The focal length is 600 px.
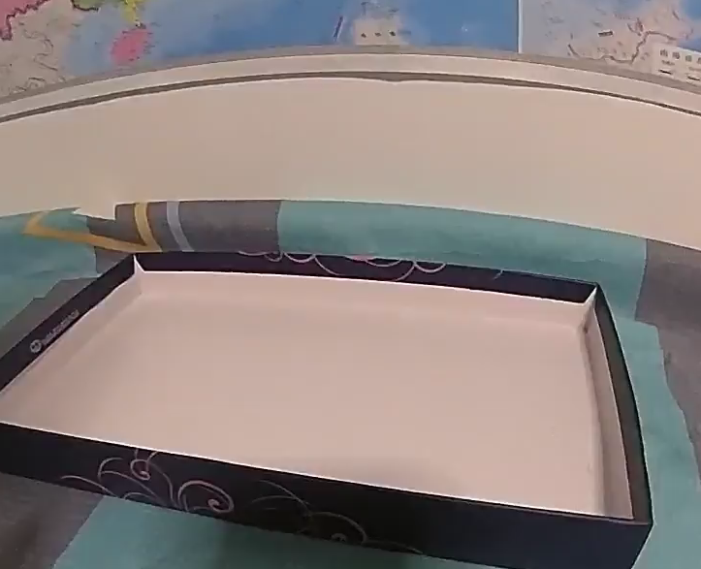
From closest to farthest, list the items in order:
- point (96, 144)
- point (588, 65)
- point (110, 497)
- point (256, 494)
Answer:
point (256, 494) < point (110, 497) < point (588, 65) < point (96, 144)

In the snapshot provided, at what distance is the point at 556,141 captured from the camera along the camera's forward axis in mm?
378

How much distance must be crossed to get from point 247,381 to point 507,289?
15.7 centimetres

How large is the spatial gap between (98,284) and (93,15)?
23.5 centimetres

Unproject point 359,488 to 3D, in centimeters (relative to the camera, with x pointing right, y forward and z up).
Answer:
(0.3, 18.1, -6.5)

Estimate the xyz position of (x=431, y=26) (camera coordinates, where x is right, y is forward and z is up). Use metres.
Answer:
(0.055, 0.370, 0.175)

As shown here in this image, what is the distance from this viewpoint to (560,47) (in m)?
0.354

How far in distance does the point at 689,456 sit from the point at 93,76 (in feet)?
1.579

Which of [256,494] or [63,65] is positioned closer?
[256,494]

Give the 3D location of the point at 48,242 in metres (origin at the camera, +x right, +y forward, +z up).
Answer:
(-0.260, 0.478, 0.050)

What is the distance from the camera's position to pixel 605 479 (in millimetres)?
221

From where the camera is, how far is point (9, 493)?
0.723 ft

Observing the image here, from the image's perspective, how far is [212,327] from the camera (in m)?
0.345

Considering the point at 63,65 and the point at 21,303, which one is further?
the point at 63,65

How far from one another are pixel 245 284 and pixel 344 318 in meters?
0.071

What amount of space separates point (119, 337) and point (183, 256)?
7.2 centimetres

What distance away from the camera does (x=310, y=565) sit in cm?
18.7

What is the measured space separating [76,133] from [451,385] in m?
0.376

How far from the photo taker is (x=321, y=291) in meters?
0.361

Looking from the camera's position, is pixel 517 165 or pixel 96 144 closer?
pixel 517 165

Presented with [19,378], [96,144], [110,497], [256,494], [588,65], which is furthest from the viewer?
[96,144]

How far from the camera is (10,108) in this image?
0.464 m

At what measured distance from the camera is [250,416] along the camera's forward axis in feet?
0.867
